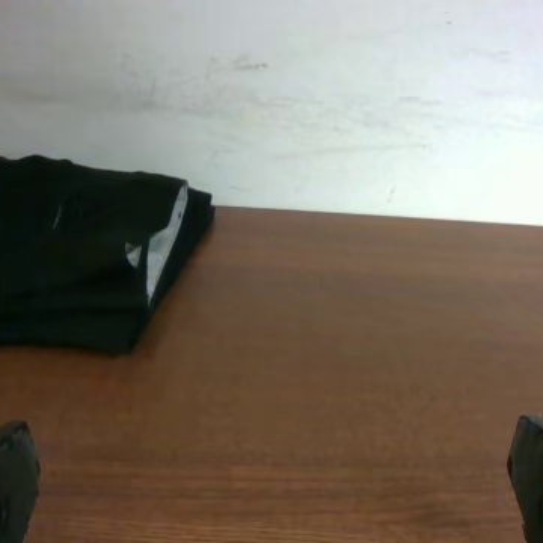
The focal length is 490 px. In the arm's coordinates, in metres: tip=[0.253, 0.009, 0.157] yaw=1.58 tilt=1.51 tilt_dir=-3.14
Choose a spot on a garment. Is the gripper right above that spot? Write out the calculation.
Garment: at (6, 255)
Going straight down, the gripper lands: below the picture
Error right in the picture ≈ -0.214 m
Error up in the picture ≈ 0.287 m
Picture right, in the arm's axes = (cos(yaw), sin(yaw)) = (cos(1.58), sin(1.58)) = (-0.009, 1.000)
Picture up, in the arm's axes = (-sin(yaw), cos(yaw)) = (-1.000, -0.009)
Move = error right * picture right + error up * picture up = -0.214 * (-0.009, 1.000) + 0.287 * (-1.000, -0.009) = (-0.285, -0.217) m
Target = tip + move = (0.253, 0.009) + (-0.285, -0.217) = (-0.032, -0.208) m
Distance to move = sqrt((-0.285)^2 + (-0.217)^2) = 0.358 m
Lined up (within 0.02 m)? 0.358 >= 0.02, so no
